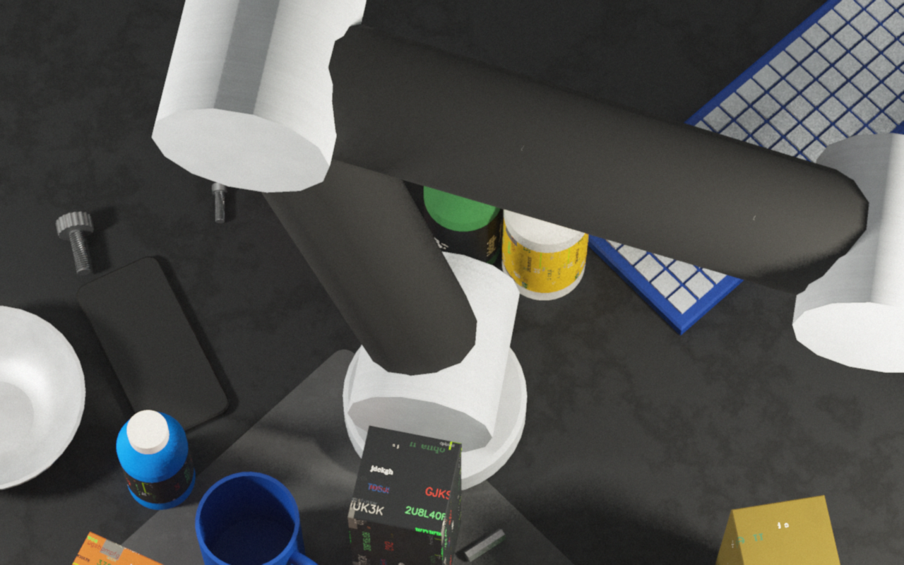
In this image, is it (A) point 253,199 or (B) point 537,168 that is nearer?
(B) point 537,168

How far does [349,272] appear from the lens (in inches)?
73.27

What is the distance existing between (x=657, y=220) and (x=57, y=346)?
0.64m

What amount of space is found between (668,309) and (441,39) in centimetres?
30.8

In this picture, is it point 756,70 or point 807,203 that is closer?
point 807,203

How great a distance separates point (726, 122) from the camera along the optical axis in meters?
2.27

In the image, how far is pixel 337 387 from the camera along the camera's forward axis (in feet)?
7.21

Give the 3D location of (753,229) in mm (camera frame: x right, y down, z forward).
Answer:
(186, -32, 1720)

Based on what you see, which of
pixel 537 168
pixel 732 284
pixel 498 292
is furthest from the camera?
pixel 732 284

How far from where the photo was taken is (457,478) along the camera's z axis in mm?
2013

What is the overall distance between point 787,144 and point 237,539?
0.55m

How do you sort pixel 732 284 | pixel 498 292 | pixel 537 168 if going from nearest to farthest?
1. pixel 537 168
2. pixel 498 292
3. pixel 732 284

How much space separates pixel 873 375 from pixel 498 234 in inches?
12.49

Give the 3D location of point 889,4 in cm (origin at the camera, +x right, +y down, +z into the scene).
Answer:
(36.4, -23.1, 231.8)

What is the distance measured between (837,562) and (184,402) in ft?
1.80

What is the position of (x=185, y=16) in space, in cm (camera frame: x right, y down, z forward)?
(-16.1, -16.0, 167.9)

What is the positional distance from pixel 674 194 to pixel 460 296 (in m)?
0.32

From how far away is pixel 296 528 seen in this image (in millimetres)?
2044

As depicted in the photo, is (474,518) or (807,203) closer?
(807,203)

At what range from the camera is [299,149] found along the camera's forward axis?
1.66m

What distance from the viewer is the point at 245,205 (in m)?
2.26

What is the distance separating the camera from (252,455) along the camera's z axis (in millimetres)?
2177

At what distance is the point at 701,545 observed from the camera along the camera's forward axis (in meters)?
2.15
